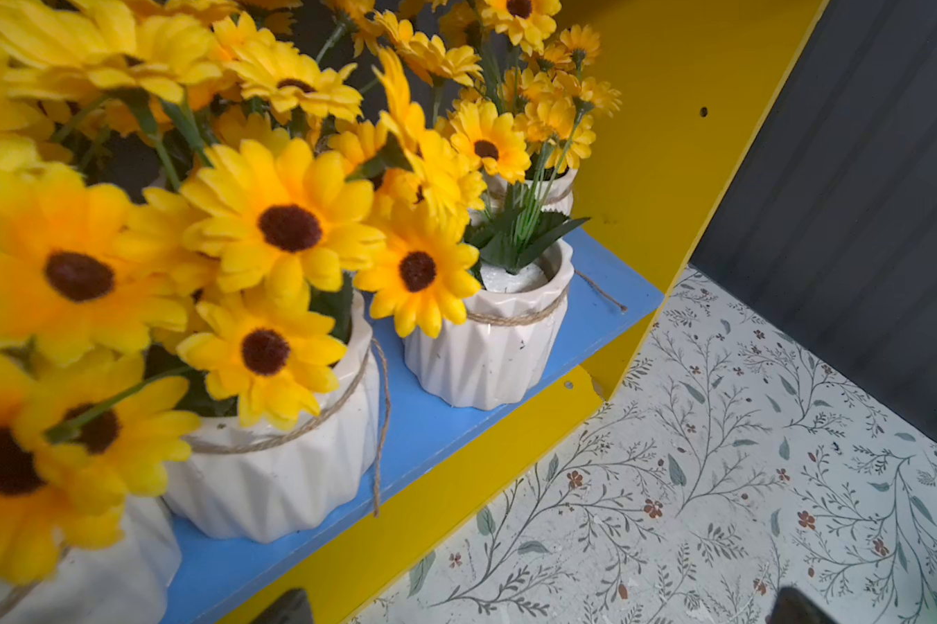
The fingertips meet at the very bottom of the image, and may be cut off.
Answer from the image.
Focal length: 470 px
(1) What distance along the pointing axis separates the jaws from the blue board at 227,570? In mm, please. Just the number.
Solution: 67
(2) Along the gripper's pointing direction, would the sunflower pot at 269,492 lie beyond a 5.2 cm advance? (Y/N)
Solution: Y
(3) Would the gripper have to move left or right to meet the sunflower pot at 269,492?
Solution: left
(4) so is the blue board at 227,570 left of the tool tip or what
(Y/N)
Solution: Y
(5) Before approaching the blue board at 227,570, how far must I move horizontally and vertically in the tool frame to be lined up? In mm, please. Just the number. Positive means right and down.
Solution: (-125, 72)
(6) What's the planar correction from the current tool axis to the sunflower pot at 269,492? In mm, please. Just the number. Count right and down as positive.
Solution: (-99, 34)
